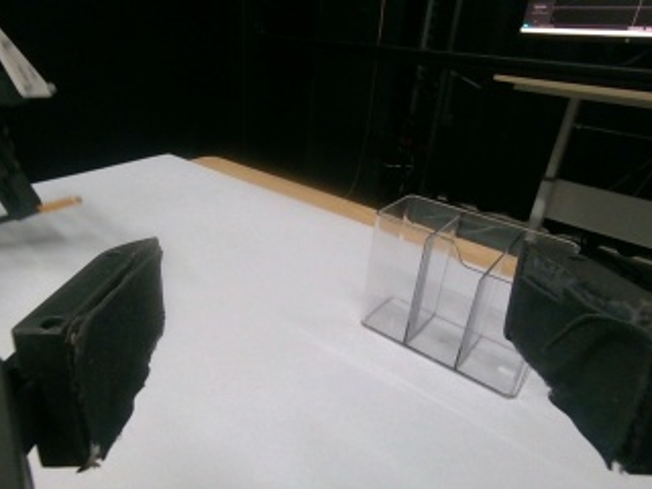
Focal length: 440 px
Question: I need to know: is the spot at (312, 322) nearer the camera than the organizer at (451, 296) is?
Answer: No.

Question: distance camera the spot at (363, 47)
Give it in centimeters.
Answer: 125.7 cm.

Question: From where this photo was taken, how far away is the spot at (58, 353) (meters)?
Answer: 0.060 m.

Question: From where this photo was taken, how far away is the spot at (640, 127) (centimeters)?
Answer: 163.9 cm.

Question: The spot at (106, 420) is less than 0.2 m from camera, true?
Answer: Yes.

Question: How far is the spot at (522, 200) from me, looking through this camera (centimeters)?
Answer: 215.4 cm.

